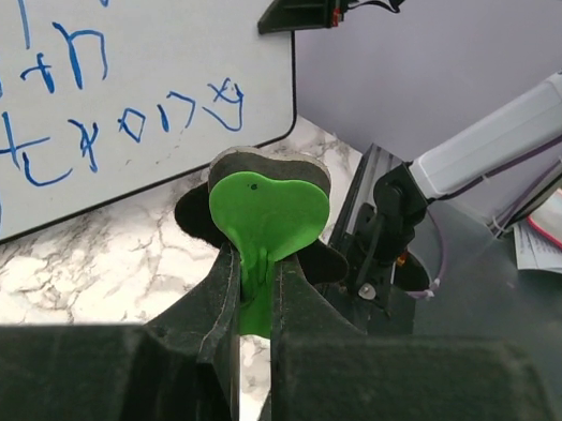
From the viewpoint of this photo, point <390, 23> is 0.720 m away.
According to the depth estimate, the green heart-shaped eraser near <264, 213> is 0.119 m from the camera.
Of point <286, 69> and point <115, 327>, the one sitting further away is point <286, 69>.
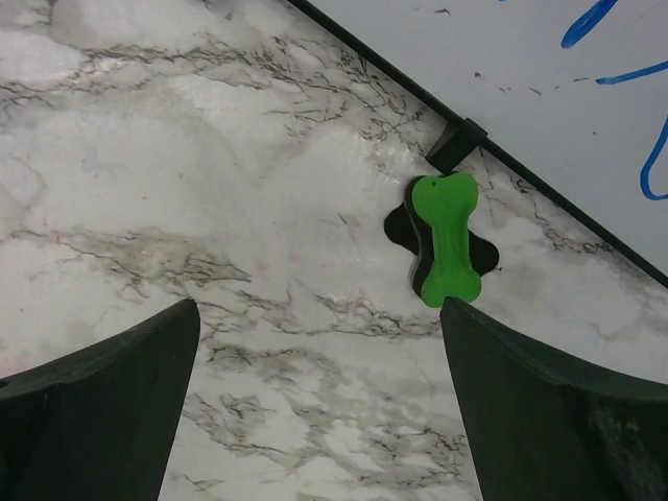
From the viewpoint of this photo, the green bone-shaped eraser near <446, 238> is 0.220 m away.
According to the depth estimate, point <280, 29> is 0.213 m from the camera.
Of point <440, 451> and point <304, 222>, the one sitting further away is point <440, 451>.
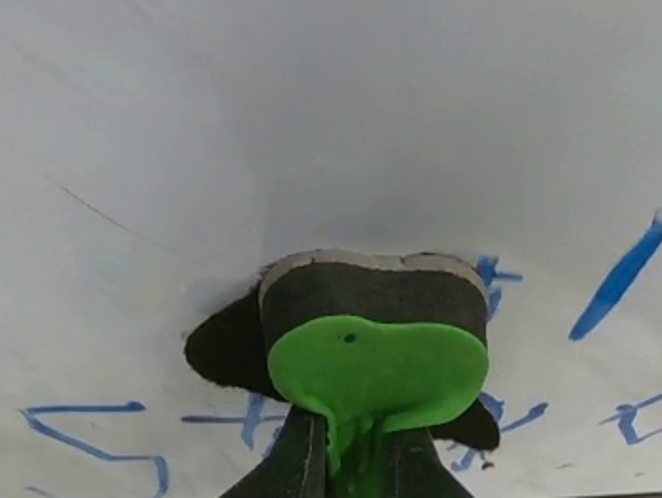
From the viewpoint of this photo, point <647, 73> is 0.099 m away.
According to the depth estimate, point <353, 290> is 0.121 m from the camera.
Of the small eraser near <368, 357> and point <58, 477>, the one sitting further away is point <58, 477>.
